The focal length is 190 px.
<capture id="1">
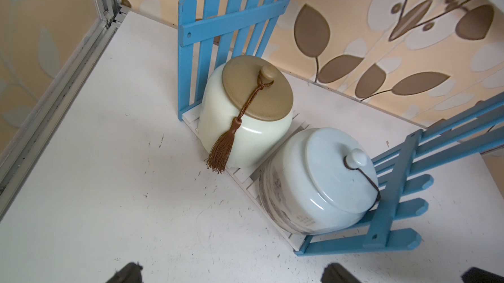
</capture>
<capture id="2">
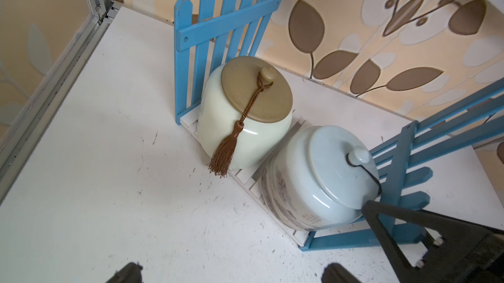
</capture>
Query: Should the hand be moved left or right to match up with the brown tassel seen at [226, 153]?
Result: left
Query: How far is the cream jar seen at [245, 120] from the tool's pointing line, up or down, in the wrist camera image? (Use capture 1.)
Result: up 1.2 inches
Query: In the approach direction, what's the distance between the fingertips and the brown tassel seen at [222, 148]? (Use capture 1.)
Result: roughly 6.8 inches
